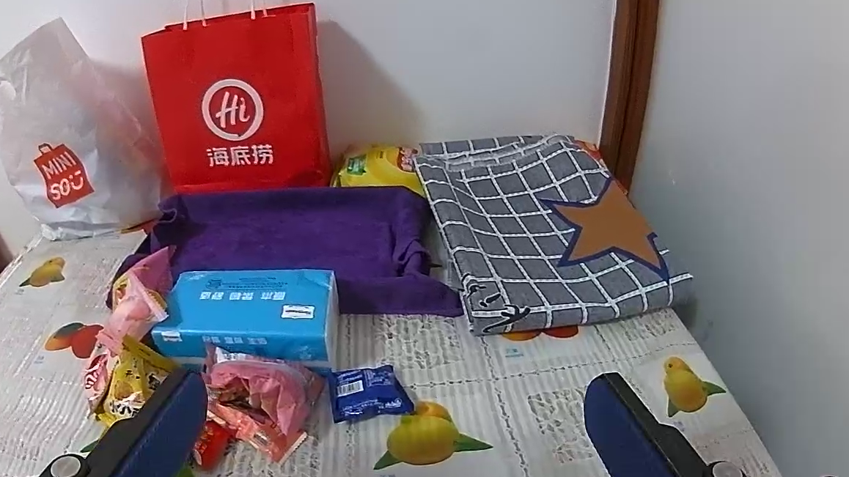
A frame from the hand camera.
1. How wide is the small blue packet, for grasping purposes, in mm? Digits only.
58
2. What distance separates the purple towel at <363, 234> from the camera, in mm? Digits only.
552
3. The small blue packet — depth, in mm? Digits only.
341
